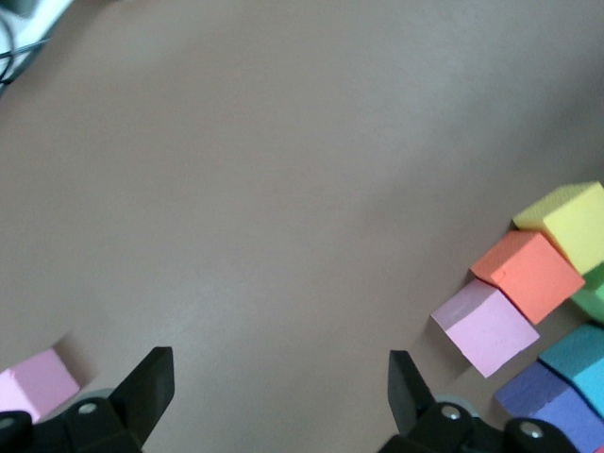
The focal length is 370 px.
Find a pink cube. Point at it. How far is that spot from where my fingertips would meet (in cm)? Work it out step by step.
Where the fingertips would meet: at (282, 368), depth ≈ 16.4 cm
Pink cube: at (485, 327), depth ≈ 33.9 cm
Ahead = object depth - fingertip depth = 33.9 - 16.4 = 17.5 cm
Right of the fingertips ≈ 17.9 cm
Down from the fingertips ≈ 2.9 cm
Distance = √(ahead² + right² + down²) = √(17.5² + 17.9² + 2.9²) = 25.2 cm
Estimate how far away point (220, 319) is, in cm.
42.4
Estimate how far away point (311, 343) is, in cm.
41.5
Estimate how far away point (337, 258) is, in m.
0.407
